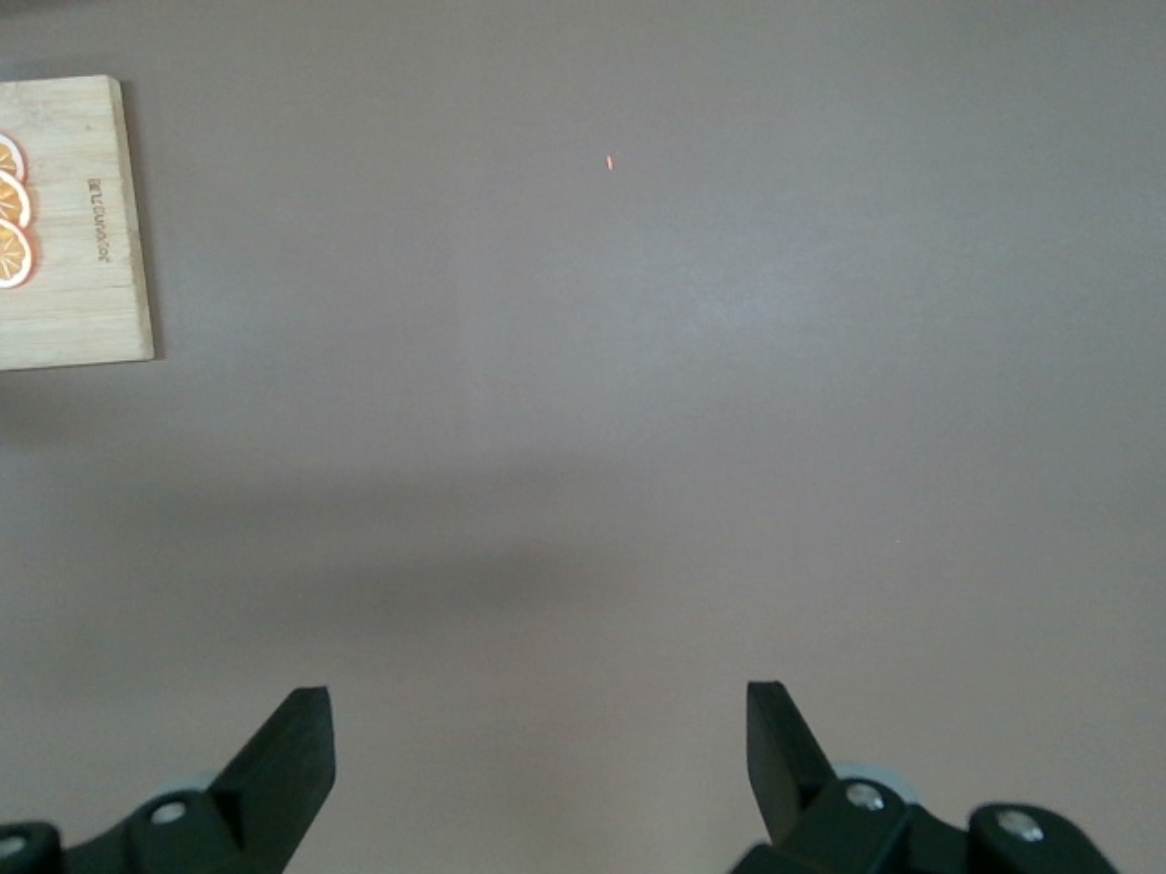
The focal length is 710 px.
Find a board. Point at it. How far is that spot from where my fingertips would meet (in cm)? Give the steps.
Where the fingertips would meet: pixel (541, 696), depth ≈ 16.4 cm
Board: pixel (75, 304), depth ≈ 61.1 cm
Ahead = object depth - fingertip depth = 61.1 - 16.4 = 44.7 cm
Right of the fingertips ≈ -43.8 cm
Down from the fingertips ≈ -17.8 cm
Total distance = √(ahead² + right² + down²) = √(44.7² + (-43.8)² + (-17.8)²) = 65.1 cm
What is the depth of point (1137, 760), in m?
0.641
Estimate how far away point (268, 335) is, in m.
0.627
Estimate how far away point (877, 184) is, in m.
0.594
